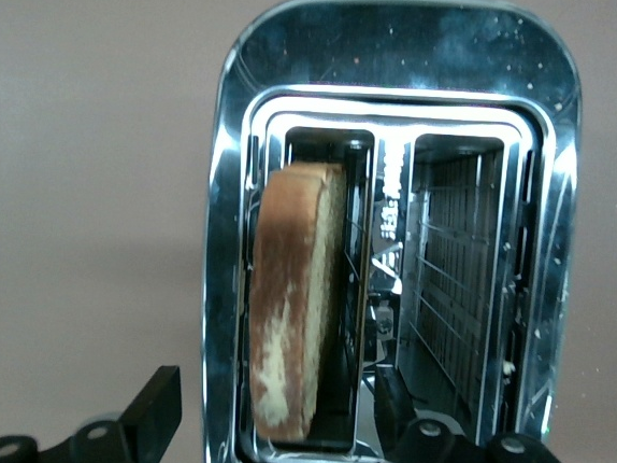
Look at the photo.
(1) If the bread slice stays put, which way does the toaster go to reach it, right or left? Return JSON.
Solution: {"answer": "left"}
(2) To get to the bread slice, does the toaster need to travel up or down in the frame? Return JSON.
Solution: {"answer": "down"}
